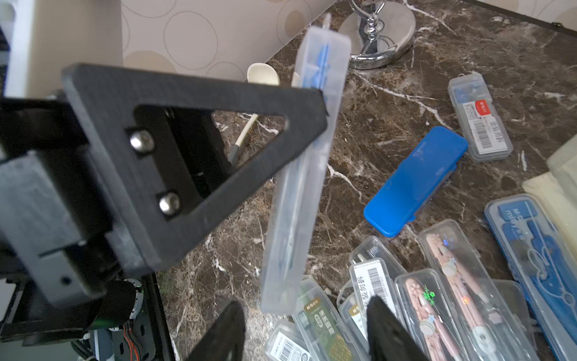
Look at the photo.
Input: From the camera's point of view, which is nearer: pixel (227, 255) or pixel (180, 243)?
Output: pixel (180, 243)
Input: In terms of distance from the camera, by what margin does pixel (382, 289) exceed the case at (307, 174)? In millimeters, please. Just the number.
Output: 139
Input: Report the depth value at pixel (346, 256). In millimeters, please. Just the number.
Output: 302
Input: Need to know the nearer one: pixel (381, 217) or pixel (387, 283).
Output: pixel (387, 283)
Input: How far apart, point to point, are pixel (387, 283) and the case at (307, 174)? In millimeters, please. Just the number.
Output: 200
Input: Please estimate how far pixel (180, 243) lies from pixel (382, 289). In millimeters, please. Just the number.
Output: 225
